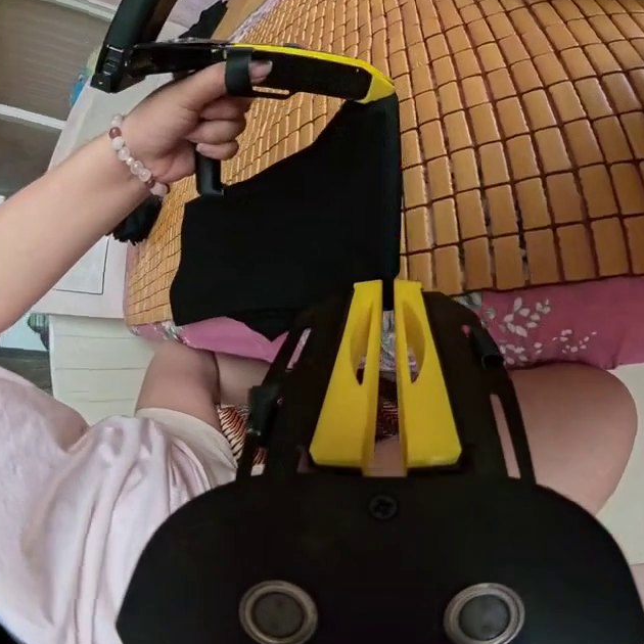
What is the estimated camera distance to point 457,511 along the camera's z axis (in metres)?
0.044

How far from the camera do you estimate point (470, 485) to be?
0.047 metres

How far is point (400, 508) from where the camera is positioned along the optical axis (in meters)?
0.047

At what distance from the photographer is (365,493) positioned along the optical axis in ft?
0.167

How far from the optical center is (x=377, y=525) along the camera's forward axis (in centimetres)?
4.6

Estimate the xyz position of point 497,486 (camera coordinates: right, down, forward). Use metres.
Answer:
(0.032, 0.034, 0.045)

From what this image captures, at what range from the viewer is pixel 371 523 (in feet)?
0.151

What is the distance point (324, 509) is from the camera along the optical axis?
0.050 m

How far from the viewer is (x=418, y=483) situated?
5.0 cm

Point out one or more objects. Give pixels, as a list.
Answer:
- bamboo mat [547,129]
- black garment [296,231]
